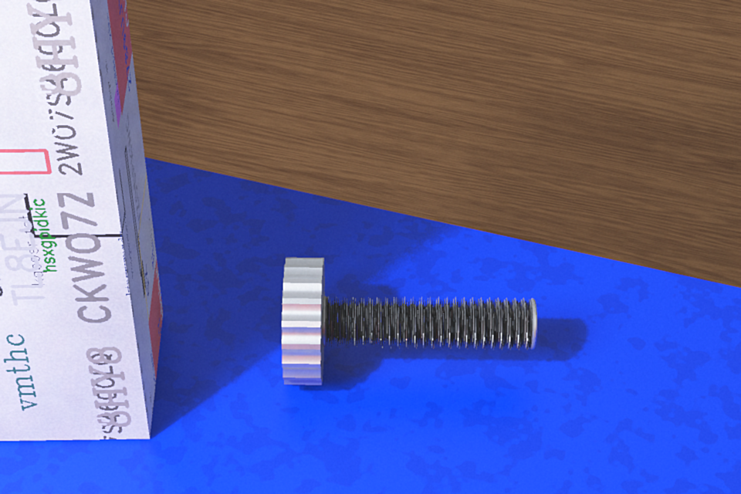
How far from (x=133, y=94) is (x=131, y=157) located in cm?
1.9

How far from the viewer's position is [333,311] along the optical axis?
450 mm

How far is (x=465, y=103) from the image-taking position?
1941mm

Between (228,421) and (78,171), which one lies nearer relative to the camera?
(78,171)

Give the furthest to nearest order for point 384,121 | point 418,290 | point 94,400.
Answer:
point 384,121
point 418,290
point 94,400

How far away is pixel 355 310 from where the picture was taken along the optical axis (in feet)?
1.468

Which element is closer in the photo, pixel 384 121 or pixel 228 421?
pixel 228 421

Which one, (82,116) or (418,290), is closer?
(82,116)

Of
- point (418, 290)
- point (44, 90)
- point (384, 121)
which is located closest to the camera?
point (44, 90)

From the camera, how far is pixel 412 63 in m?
2.004

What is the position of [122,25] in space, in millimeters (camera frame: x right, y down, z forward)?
(-65, -58, 394)

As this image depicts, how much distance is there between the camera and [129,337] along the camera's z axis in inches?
16.29

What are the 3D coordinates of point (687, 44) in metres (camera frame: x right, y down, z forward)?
(0.430, -0.275, 2.043)

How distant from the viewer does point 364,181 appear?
1822 mm

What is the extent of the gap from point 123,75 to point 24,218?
0.152ft

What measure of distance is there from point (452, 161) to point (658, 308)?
54.00 inches

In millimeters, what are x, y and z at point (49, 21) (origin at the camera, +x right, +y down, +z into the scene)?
(-73, -51, 344)

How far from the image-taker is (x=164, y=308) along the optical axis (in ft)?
1.587

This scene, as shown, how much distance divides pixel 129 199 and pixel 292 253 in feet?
0.354

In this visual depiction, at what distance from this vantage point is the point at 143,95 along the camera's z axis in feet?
6.387

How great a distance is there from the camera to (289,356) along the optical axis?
1.437ft

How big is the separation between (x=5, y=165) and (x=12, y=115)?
16mm
